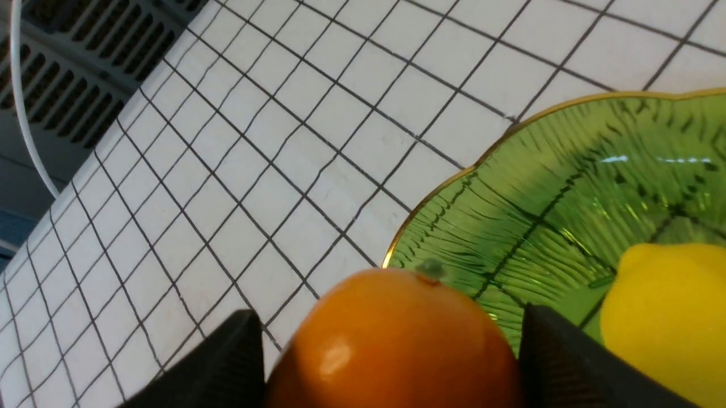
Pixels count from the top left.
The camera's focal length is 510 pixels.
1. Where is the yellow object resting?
On the green dish
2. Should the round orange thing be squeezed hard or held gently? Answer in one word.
Gently
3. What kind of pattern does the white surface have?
It has a grid of dark crossing lines.
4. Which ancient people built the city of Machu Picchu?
The Inca
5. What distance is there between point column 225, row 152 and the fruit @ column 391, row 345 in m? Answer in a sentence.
The actual distance between point column 225, row 152 and the fruit @ column 391, row 345 is close to 0.384 meters.
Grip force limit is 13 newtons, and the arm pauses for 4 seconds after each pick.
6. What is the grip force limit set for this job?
13 newtons
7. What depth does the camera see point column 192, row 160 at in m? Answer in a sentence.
Point column 192, row 160 appears at a camera distance of 0.466 meters.
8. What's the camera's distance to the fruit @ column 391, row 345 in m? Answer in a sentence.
The estimated depth of the fruit @ column 391, row 345 from the camera is 0.093 meters.
